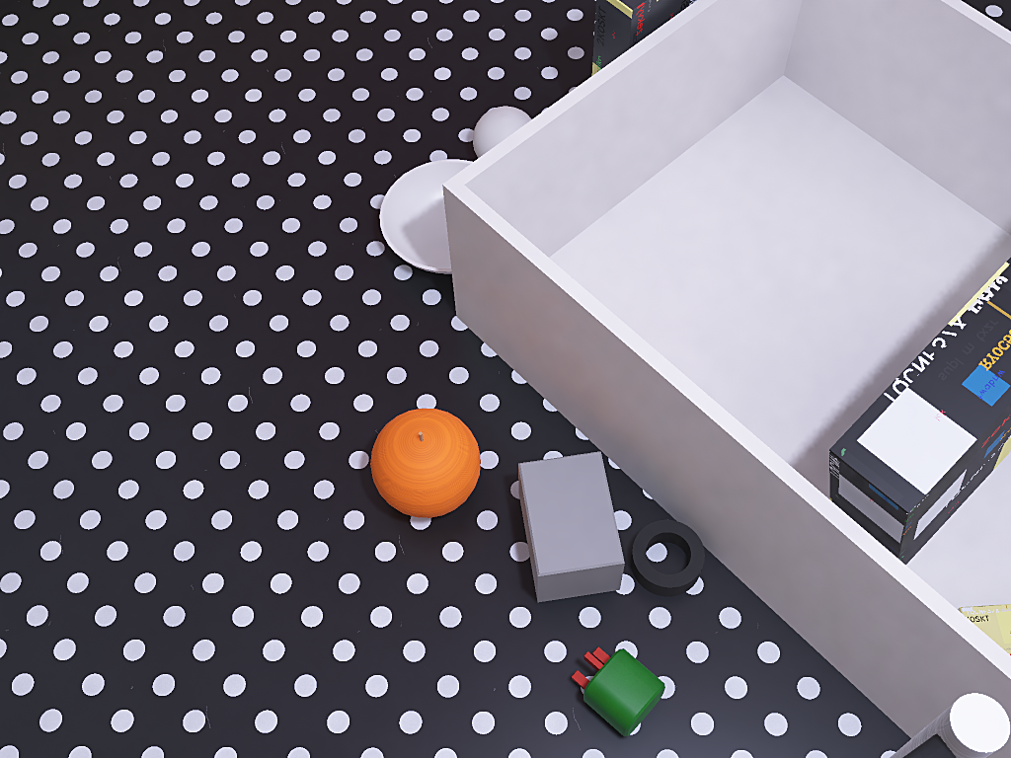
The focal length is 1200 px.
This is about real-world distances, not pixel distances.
<question>The spot at pixel 713,533 from the spot at pixel 812,632, distance?</question>
<answer>Just about 9.4 cm.</answer>
<question>which one is more distant the charger at 620,689 or the spot at pixel 803,108</question>
<answer>It's the spot at pixel 803,108.</answer>
<question>Estimate the distance from the camera to the block at 570,526.</question>
<answer>82.3 cm or so.</answer>
<question>the depth at the spot at pixel 436,437?</question>
<answer>The spot at pixel 436,437 sits about 84.1 cm away.</answer>
<question>distance the charger at 620,689 and the block at 570,526</question>
<answer>11.3 cm or so.</answer>
<question>How far away does the spot at pixel 812,632 sit from the point where this was shot?</question>
<answer>81.9 cm.</answer>
